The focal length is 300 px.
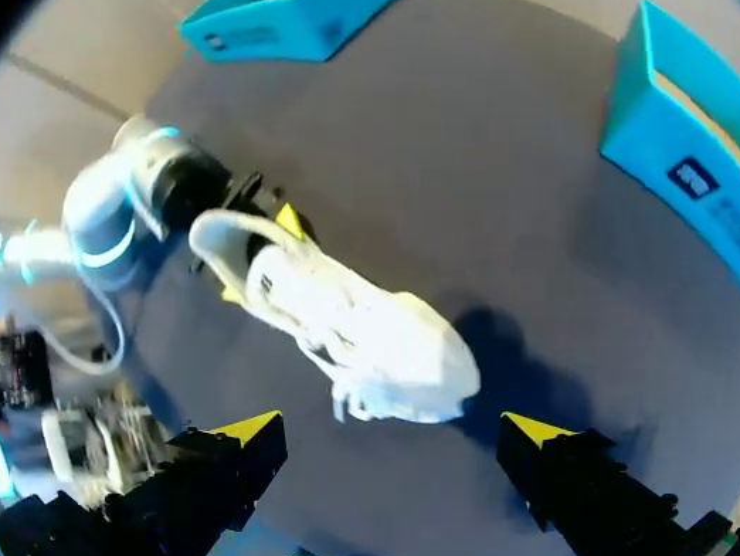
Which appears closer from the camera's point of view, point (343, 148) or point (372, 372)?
point (372, 372)

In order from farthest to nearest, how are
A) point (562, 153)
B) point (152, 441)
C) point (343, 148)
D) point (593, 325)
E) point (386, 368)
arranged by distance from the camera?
1. point (152, 441)
2. point (343, 148)
3. point (562, 153)
4. point (593, 325)
5. point (386, 368)

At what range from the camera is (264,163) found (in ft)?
1.22

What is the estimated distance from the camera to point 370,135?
33.5 cm

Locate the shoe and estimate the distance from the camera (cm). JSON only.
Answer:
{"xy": [346, 321], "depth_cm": 21.7}

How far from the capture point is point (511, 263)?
27.3 cm

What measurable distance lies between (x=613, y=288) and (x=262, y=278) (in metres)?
0.34

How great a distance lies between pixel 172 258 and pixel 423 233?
1.257ft

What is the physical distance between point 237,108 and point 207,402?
46.4cm

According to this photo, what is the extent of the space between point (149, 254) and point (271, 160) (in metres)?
0.28

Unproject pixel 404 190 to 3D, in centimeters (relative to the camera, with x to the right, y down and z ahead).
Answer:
(3.6, -9.5, 31.3)

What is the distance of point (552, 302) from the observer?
256mm

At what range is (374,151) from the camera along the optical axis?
330 millimetres

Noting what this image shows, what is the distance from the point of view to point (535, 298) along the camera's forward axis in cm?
26.2

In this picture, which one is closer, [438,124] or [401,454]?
[401,454]

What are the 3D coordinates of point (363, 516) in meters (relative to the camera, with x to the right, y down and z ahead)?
(-0.014, 0.282, 0.272)

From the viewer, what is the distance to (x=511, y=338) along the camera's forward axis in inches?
10.36

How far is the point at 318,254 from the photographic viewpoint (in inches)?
9.77
